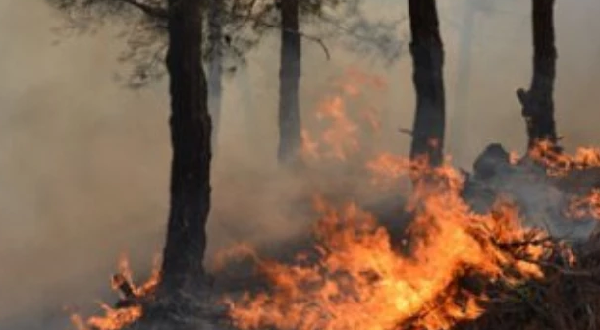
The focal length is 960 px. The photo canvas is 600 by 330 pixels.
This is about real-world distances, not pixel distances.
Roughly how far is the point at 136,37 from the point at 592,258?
59.5 feet

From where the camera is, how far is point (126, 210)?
59.4 ft

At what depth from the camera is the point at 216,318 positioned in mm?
9845

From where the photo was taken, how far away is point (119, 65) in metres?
25.6

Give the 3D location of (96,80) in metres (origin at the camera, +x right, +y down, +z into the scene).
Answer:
(-5.30, -2.22, 24.88)

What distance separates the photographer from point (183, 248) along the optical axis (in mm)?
10404

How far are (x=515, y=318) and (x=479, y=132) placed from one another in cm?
2832

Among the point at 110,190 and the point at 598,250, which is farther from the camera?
the point at 110,190

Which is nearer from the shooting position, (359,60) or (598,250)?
(598,250)

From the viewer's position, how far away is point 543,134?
556 inches

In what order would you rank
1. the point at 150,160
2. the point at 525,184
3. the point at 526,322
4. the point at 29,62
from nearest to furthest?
1. the point at 526,322
2. the point at 525,184
3. the point at 150,160
4. the point at 29,62

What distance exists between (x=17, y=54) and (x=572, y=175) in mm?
16845

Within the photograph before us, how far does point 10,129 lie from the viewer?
22.6m

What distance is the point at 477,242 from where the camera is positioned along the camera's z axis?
6.21 metres

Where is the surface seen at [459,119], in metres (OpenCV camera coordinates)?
(5.73, -1.65, 34.33)

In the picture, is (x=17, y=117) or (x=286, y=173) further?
(x=17, y=117)

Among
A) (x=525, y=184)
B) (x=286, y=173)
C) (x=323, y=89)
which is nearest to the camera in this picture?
(x=525, y=184)

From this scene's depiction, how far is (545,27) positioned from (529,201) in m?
4.34

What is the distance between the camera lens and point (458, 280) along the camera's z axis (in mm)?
6187

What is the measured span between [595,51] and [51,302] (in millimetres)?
23400

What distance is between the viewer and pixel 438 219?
688 centimetres

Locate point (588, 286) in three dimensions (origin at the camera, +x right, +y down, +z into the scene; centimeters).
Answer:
(169, 71, 561)

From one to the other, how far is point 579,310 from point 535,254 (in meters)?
0.69
